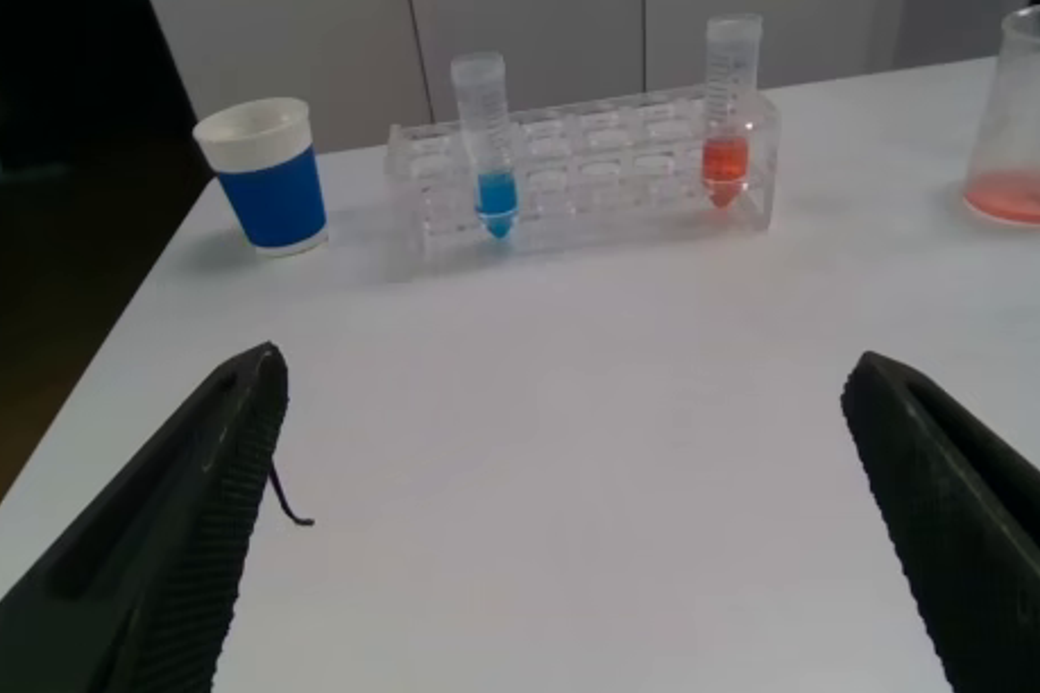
Q: Set the gripper width for the blue-and-white paper cup at (254, 139): how wide is it? Reply in plain English.
A: Probably around 6.4 cm.
